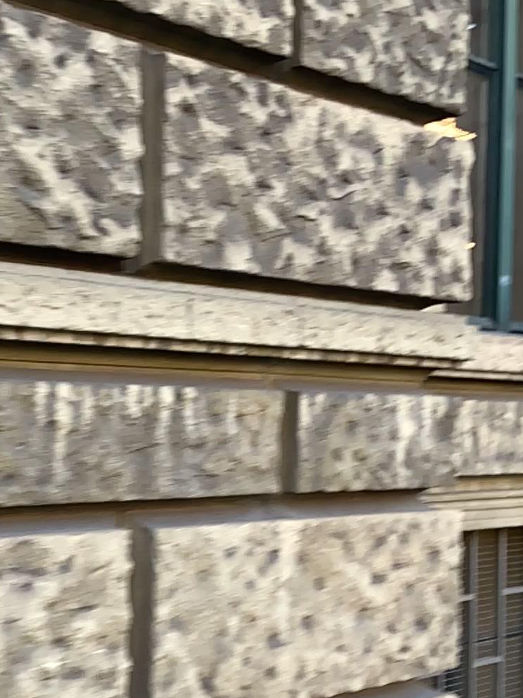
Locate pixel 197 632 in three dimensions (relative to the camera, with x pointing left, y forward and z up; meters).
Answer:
(0.14, 2.44, -0.63)

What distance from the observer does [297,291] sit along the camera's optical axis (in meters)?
2.67

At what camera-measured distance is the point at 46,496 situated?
7.15 feet

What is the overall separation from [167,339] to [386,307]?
0.72 metres

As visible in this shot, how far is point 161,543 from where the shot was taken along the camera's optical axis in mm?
2371

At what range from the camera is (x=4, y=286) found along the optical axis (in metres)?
2.09

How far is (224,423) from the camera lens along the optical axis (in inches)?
99.9

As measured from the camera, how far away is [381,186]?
291 cm

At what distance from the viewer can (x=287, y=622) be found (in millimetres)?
2644

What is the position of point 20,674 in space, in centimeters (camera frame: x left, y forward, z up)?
(47, 211, -63)

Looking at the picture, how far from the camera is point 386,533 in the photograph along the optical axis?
2871 mm

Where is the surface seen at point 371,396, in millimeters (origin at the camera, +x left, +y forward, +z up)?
(-284, 2912, -125)

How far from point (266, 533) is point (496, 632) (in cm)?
184

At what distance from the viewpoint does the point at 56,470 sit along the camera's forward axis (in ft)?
7.21

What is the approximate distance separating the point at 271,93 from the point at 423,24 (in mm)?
607
